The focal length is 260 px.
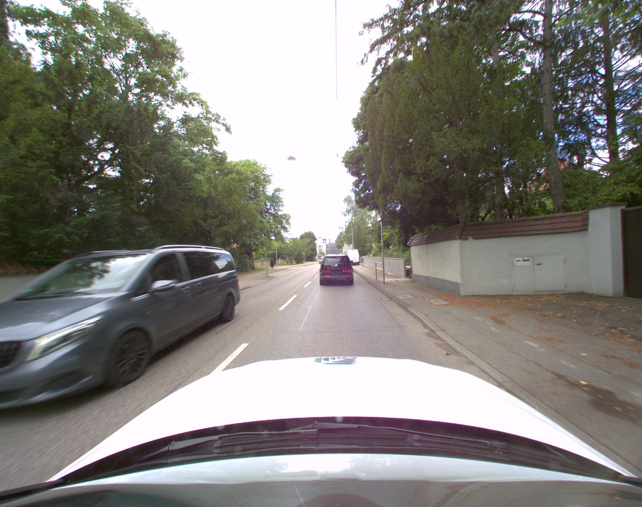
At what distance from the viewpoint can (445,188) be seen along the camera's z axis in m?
8.68

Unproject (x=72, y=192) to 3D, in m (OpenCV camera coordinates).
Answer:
(-7.88, -1.91, 8.73)

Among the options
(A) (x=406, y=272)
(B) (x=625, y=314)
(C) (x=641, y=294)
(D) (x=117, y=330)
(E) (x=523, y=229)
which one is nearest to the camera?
(D) (x=117, y=330)

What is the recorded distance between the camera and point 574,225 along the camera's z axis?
686 centimetres

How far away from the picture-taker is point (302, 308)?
755 cm

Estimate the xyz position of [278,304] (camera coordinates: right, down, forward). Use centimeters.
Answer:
(-130, 156, 806)

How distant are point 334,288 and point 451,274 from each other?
5.19 m

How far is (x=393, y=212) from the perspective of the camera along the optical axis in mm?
10242

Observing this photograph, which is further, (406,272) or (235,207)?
(235,207)

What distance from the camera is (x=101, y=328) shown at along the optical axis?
3556 mm

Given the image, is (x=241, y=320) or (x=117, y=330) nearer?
(x=117, y=330)

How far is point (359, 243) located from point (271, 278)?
41331 mm

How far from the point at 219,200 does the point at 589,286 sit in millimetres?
21788

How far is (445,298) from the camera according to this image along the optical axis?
7561mm

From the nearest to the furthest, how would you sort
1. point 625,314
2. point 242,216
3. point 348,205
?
point 625,314 → point 242,216 → point 348,205

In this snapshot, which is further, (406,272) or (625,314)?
(406,272)

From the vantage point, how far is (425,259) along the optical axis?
11.1 metres

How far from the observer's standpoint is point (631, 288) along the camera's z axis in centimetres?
590

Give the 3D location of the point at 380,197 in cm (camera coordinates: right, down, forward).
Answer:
(211, -194, 916)

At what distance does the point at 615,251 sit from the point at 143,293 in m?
10.1

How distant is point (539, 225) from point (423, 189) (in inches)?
133

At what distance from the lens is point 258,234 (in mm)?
34481

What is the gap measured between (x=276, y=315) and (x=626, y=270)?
8.62 m
